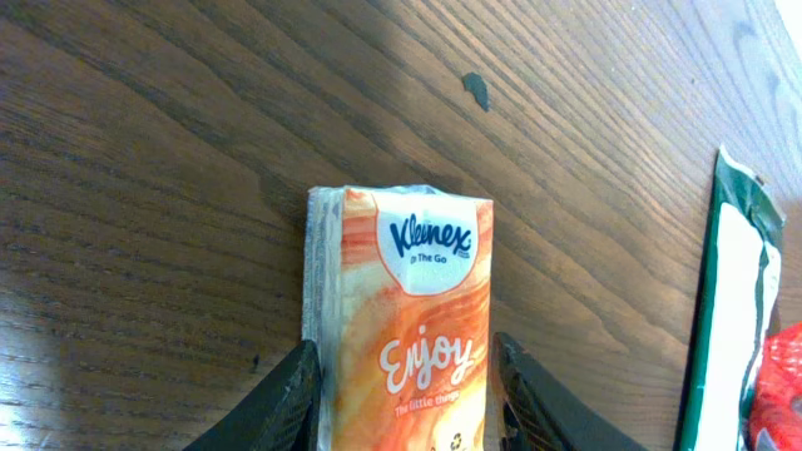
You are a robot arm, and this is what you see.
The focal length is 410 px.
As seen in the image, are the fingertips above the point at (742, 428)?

Yes.

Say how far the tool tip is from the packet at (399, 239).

Estimated at 3.3 centimetres.

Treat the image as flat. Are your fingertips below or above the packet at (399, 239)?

The fingertips appear below the packet at (399, 239) in the image.

